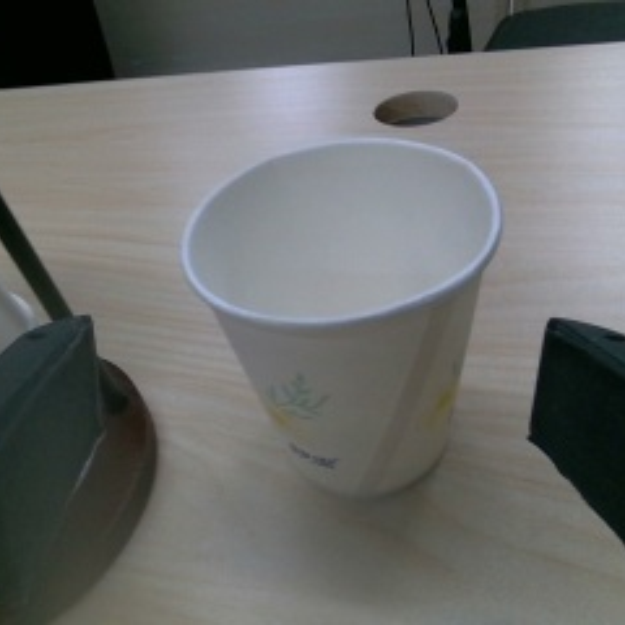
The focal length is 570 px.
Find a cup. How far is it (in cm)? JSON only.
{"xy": [339, 240], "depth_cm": 17.1}
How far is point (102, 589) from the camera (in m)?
0.16
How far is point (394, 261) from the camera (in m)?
0.17
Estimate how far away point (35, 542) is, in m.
0.07
